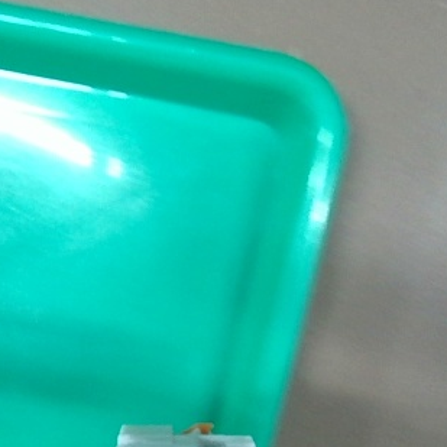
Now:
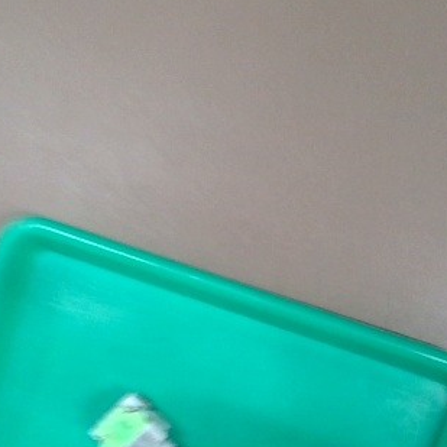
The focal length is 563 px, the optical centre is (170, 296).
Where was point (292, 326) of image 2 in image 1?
[2, 54]
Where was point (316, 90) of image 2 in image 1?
out of view
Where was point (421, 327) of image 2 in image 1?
[214, 31]
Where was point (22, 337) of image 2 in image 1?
out of view
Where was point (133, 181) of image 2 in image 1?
out of view
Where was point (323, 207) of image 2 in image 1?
out of view
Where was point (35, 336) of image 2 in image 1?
out of view
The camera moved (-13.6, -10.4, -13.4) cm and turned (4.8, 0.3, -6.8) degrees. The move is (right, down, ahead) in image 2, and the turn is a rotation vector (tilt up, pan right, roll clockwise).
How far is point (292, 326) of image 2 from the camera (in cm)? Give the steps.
Match in image 1: (2, 54)
Lens distortion: small
With the camera's turn undone = (2, 54) rotated by (-4.8, -0.3, 6.8) degrees = (31, 90)
Disparity in x = 31 − 292 = -261 px
Pixels from centre = 31 − 170 = -139 px
Depth = (focal length × move right − pixels from centre × move ahead) ÷ disparity = (563 × (-13.6) − (-139) × (-13.4)) ÷ (-261) = (-7656.8 − 1862.6) ÷ (-261) = -9519.4 ÷ (-261) = 36.5 cm
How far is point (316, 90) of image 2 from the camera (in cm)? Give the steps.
Match in image 1: out of view, so can't triangulate
Depth by eye ≈ 35.8 cm
